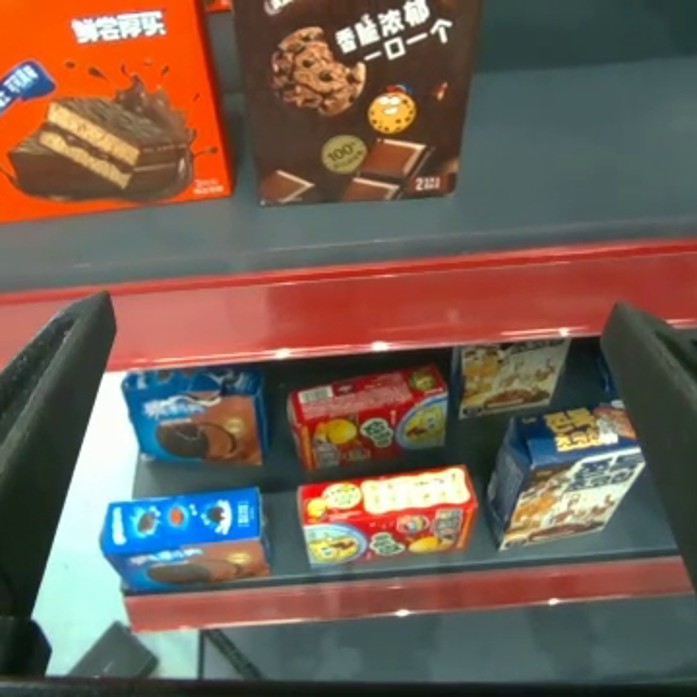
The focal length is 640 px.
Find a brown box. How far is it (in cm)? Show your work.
Pixel: (357, 64)
Edges: (248, 102), (467, 102)
Size in the image = 467 - 248 = 219 px
Real size ≈ 5.8 cm
Depth = focal length · real size / size in the image = 640 · 5.8 / 219 = 16.9 cm
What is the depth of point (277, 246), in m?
0.183
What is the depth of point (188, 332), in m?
0.188
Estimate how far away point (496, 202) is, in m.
0.193
